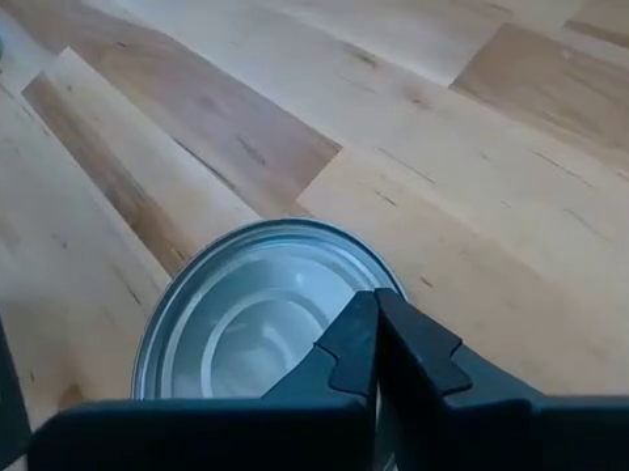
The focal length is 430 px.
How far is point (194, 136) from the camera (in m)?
0.187
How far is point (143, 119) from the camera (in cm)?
20.1
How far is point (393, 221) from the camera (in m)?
0.144
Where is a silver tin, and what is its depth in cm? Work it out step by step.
Position in the image: (252, 301)
Edge pixels: (132, 392), (354, 236)
Apparent size = √((354 − 132)² + (392 − 236)²) = 271 px
Physical size ≈ 8.4 cm
Distance from the camera = focal length × physical size ÷ apparent size = 430 × 8.4 ÷ 271 = 13.3 cm
